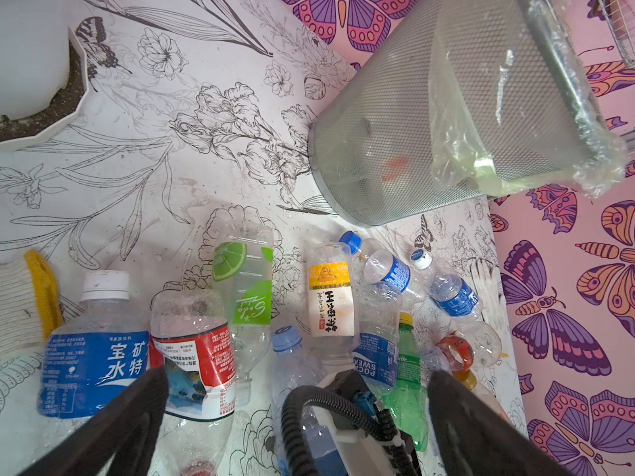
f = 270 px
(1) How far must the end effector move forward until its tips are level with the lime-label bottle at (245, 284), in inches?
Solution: ~5.8 in.
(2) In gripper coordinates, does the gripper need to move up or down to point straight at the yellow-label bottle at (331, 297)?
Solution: Down.
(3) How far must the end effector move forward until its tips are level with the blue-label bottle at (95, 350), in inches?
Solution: ~2.5 in.
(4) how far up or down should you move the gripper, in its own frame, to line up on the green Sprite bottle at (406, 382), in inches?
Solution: Down by 9.3 in.
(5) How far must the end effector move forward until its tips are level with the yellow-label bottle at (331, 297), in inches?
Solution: ~7.5 in.
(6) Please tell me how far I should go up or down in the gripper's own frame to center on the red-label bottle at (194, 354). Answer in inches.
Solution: Down by 3.0 in.
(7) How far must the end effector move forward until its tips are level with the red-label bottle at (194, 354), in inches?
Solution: ~3.0 in.
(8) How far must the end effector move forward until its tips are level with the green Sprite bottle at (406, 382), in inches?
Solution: ~6.6 in.
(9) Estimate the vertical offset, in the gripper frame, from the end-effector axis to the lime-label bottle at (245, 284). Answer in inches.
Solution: Down by 2.7 in.
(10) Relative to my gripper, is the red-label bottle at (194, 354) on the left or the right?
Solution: Left.
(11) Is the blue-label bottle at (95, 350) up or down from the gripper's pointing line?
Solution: Down.
